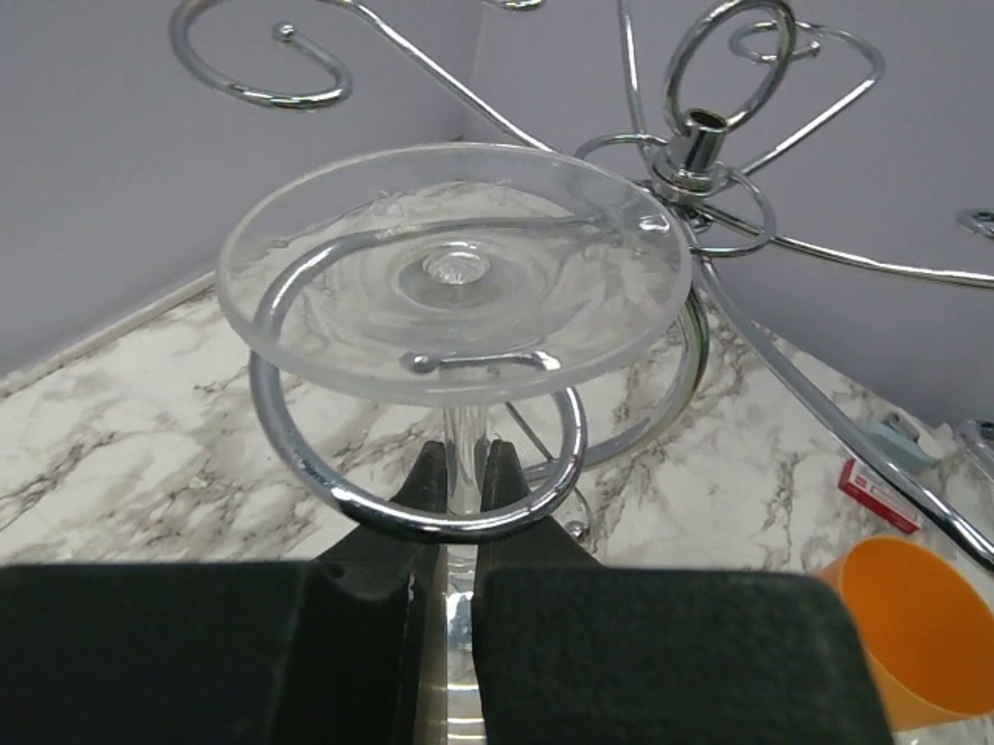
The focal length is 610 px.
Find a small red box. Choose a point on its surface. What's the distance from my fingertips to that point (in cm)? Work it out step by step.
Where the fingertips would meet: at (474, 457), depth ~ 14.9 cm
Small red box: at (861, 481), depth ~ 54.2 cm
Ahead = object depth - fingertip depth = 54.2 - 14.9 = 39.3 cm
Right of the fingertips ~ 32.9 cm
Down from the fingertips ~ 7.3 cm
Total distance = sqrt(ahead**2 + right**2 + down**2) = sqrt(39.3**2 + 32.9**2 + 7.3**2) = 51.8 cm
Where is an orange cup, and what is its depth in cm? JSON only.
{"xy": [923, 621], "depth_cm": 31.6}
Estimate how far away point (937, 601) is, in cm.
31.0
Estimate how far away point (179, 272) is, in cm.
52.5
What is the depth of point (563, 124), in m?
0.720
